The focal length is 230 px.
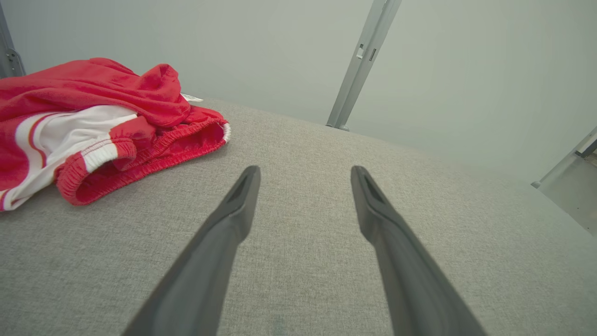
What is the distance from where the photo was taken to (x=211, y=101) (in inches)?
16.72

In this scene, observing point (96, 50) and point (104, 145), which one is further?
point (96, 50)

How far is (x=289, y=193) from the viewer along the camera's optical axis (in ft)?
0.87

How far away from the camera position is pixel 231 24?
1.994 ft

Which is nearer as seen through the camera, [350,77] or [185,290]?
[185,290]

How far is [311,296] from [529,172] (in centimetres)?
126.1

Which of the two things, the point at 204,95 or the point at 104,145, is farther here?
the point at 204,95

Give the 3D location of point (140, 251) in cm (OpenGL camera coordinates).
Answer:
(-12.5, -7.2, -17.5)

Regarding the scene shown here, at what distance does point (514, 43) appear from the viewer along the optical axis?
649 millimetres

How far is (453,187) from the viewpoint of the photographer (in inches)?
15.38

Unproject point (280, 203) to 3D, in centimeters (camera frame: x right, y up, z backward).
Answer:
(-2.0, -4.8, -25.1)

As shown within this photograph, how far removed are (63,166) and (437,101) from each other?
90.1 cm

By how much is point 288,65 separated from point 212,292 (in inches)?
27.12

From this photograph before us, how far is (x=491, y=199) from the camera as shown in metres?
0.40

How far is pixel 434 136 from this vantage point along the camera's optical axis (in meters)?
0.84

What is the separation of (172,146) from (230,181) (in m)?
0.08

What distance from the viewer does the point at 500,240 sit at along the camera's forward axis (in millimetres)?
309

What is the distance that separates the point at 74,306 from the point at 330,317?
180 millimetres

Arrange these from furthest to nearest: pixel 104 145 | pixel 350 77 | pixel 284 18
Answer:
pixel 350 77 → pixel 284 18 → pixel 104 145

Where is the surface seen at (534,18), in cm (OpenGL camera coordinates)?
(67.6, 40.7, -60.9)

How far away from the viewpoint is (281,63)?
669 millimetres

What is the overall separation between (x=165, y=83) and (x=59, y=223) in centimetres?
19.6

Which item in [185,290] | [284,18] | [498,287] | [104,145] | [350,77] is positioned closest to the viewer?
[185,290]
